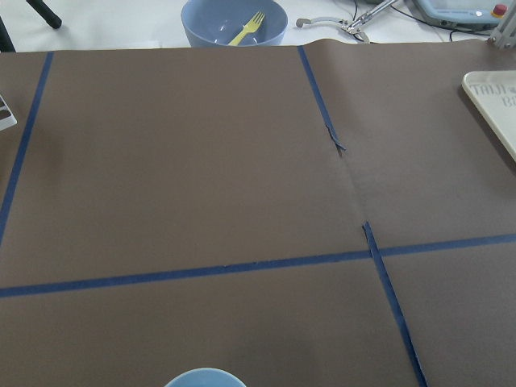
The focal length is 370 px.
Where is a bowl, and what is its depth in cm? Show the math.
Position in the image: (212, 22)
Edges: (182, 23), (287, 23)
Size in the image = 287 − 182 = 105 px
True size ≈ 19.2 cm
Depth = focal length × true size / size in the image = 370 × 19.2 / 105 = 67.7 cm
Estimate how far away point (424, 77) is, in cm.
60.9
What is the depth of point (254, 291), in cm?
38.0
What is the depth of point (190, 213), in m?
0.428
